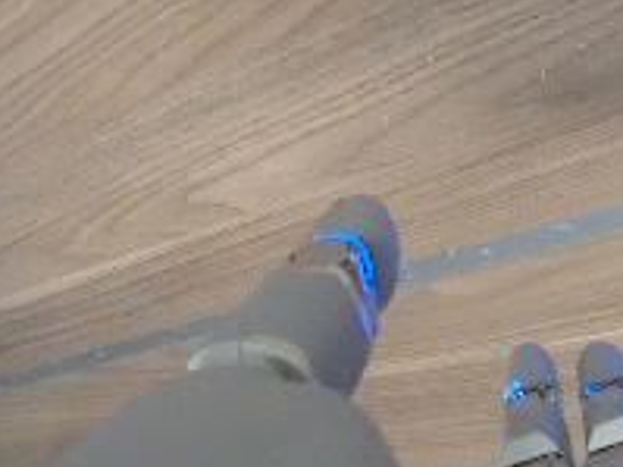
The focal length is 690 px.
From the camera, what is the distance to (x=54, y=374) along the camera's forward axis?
699 millimetres

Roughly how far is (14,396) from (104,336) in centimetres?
20.5

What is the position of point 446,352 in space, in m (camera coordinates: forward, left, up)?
(0.501, -0.101, -0.082)

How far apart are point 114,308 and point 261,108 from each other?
10.05 inches

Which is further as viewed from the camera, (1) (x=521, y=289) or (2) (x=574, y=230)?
(1) (x=521, y=289)

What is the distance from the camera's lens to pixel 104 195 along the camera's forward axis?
475 millimetres

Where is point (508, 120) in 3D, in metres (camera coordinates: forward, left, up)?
(0.341, -0.099, 0.050)

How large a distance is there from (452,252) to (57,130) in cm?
23.6

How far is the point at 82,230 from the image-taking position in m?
0.509

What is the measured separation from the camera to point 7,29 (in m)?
0.397

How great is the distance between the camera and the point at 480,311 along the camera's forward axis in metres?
0.454

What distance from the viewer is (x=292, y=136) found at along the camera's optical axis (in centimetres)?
39.2

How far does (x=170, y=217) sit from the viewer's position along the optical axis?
0.472 metres

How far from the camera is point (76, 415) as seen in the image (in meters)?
0.758

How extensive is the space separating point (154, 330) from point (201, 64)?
26.8 cm

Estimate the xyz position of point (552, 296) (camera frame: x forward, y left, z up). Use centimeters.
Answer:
(42.2, -15.4, -3.6)

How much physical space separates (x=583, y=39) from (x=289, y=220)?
0.677 feet

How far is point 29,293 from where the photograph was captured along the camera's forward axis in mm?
590

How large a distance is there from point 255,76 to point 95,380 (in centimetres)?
41.3
